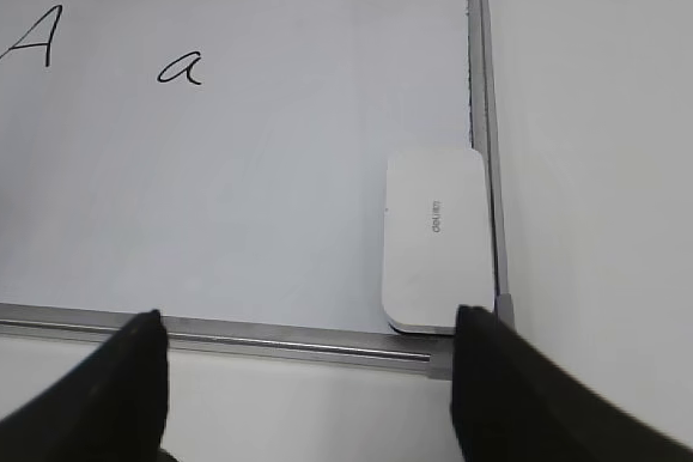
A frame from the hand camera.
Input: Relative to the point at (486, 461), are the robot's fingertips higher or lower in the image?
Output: In the image, the robot's fingertips appear higher than the point at (486, 461).
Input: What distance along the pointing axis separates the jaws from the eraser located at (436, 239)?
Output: The eraser located at (436, 239) is 21.1 cm ahead.
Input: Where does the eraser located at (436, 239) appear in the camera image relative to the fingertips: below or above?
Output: The eraser located at (436, 239) appears above the fingertips in the camera image.
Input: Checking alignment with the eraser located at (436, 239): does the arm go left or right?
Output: It's right for the eraser located at (436, 239).
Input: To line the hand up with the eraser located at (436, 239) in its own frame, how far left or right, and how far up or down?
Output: It's 8.0 cm right and 7.9 cm down.
